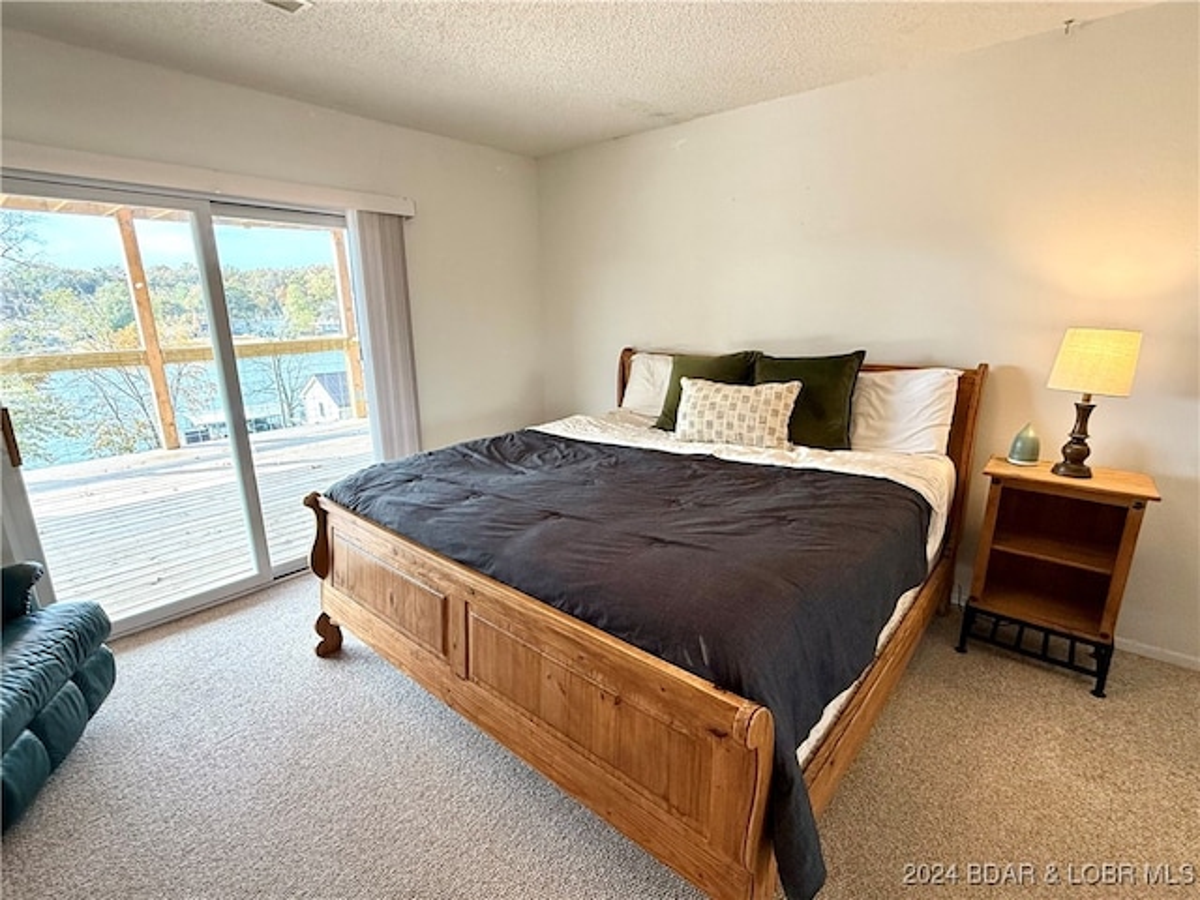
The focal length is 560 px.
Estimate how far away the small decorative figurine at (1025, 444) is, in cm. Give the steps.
Endpoints: (1028, 422), (1028, 465)
True size ≈ 17.0 cm
Size in pixels = 465 - 422 = 43 px
Depth = focal length × true size / size in pixels = 560 × 17.0 / 43 = 221.4 cm
